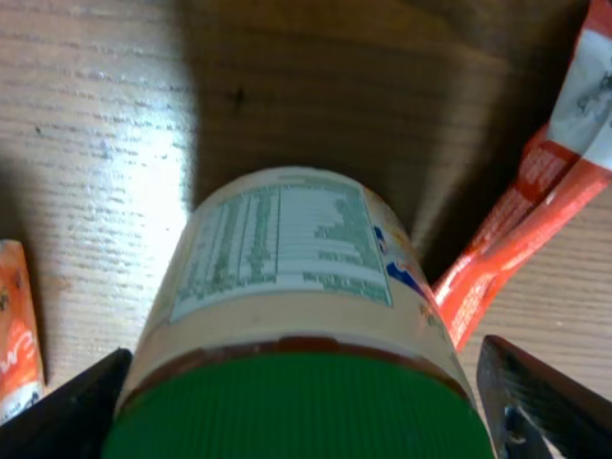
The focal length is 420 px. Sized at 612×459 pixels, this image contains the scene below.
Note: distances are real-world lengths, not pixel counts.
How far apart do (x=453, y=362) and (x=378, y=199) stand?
5.1cm

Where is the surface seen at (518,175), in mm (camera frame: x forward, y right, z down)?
(98, 50, -13)

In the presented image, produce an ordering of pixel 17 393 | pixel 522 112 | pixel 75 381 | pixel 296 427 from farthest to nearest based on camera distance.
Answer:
pixel 17 393 > pixel 522 112 > pixel 75 381 > pixel 296 427

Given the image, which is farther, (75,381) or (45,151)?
(45,151)

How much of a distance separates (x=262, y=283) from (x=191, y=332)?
0.044ft

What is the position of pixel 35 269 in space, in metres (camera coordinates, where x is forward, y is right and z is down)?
(0.127, -0.084, 0.013)

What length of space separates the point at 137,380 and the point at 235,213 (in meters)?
0.040

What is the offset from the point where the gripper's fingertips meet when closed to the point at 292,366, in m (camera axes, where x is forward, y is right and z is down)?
(-0.039, 0.000, -0.016)

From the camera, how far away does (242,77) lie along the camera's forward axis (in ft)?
0.319

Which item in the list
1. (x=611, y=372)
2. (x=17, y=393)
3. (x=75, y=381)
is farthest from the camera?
(x=611, y=372)

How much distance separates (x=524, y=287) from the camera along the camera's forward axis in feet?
0.445

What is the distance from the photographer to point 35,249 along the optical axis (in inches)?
4.82

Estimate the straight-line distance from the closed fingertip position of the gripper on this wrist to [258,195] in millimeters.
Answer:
43

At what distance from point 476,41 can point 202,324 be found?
85mm

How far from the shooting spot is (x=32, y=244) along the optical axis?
0.121 meters

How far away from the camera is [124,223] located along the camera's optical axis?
0.389 ft

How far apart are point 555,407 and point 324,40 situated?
85mm

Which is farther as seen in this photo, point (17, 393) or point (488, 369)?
point (17, 393)

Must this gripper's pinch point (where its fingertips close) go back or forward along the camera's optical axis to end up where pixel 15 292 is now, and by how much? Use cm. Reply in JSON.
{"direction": "forward", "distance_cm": 2.2}

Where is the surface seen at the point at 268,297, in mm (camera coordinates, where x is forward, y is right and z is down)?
(66, -6, 11)

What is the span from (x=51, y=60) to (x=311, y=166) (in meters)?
0.066

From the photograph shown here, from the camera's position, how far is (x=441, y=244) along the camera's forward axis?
0.125 meters

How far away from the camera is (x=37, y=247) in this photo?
0.122 metres

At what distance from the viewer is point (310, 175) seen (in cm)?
10.5

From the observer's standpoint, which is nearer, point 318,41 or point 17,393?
point 318,41

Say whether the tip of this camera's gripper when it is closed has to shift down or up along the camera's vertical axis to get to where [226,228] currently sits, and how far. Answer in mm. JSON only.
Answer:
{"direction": "up", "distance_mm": 35}

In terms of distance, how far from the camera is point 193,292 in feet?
0.244
